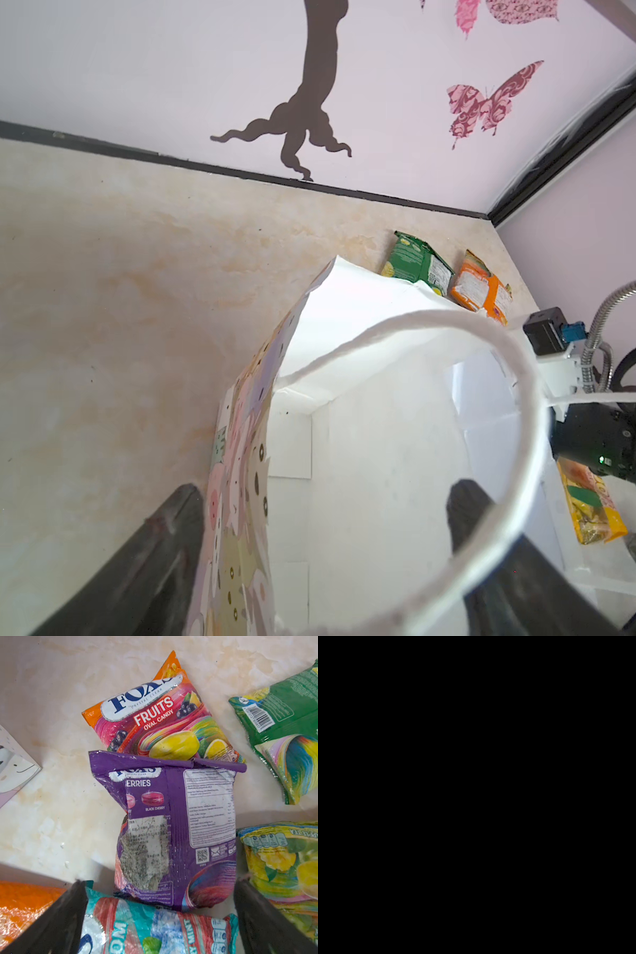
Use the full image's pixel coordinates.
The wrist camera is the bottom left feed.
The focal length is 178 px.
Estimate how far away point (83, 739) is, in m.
0.218
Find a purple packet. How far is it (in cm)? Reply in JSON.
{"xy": [173, 823], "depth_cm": 14.6}
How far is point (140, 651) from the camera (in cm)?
25.5
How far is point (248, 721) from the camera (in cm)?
21.0
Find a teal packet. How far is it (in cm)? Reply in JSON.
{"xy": [154, 928], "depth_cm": 14.1}
